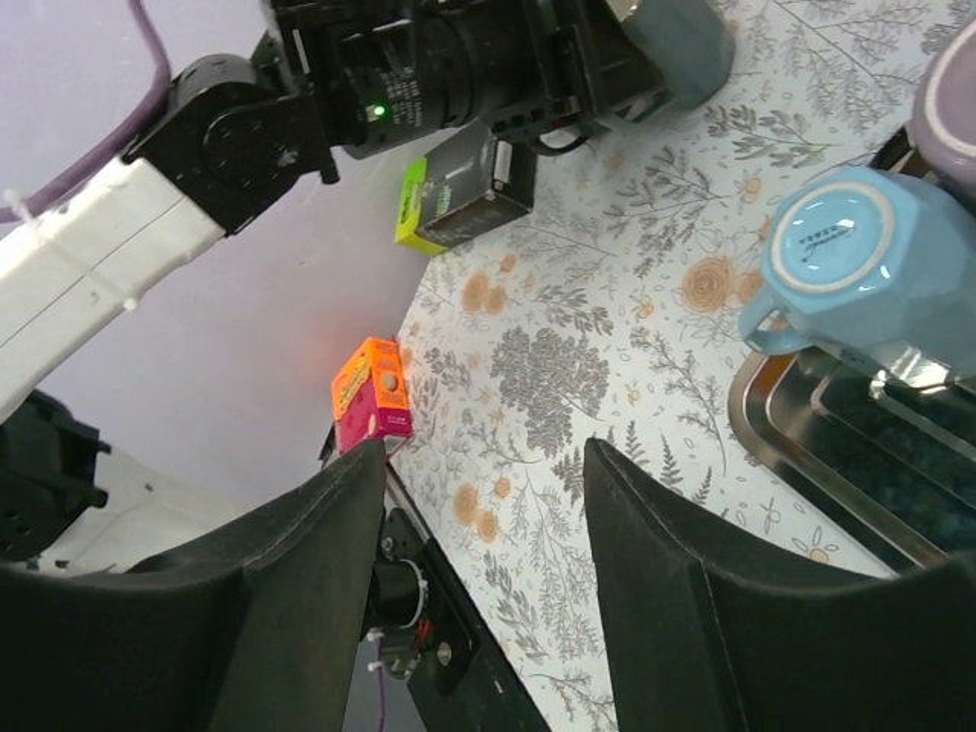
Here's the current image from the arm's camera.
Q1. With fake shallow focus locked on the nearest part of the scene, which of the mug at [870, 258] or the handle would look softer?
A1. The handle

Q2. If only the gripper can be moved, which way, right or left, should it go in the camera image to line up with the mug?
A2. Right

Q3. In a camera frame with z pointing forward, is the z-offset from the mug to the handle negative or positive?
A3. Positive

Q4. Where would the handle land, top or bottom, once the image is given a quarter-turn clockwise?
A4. Bottom

